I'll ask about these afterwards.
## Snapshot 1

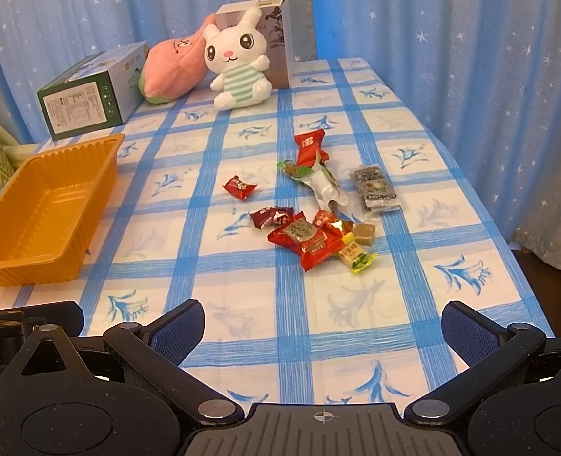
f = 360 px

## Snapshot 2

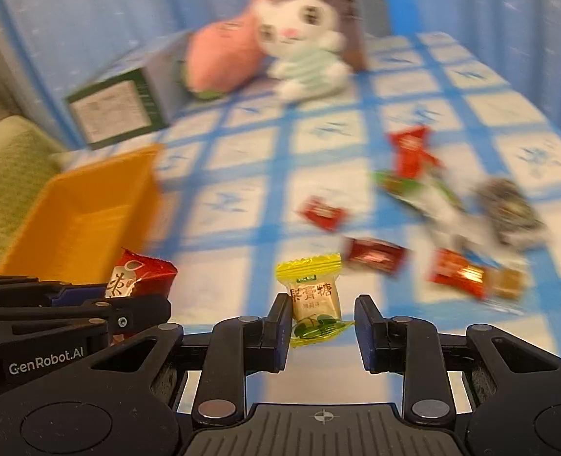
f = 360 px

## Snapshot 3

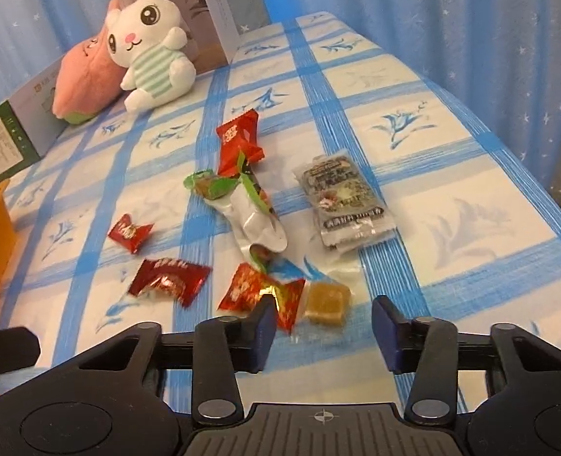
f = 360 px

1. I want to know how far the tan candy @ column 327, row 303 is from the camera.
around 7.4 in
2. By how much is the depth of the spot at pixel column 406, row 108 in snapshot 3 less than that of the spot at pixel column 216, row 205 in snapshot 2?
4.6 in
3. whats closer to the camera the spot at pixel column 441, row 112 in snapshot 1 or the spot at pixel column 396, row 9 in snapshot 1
the spot at pixel column 396, row 9 in snapshot 1
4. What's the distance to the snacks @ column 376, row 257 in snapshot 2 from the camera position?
around 11.4 in
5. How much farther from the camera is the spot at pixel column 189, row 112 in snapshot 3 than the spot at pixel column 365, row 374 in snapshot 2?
7.8 in
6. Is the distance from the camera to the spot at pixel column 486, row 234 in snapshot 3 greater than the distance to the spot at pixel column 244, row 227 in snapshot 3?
no
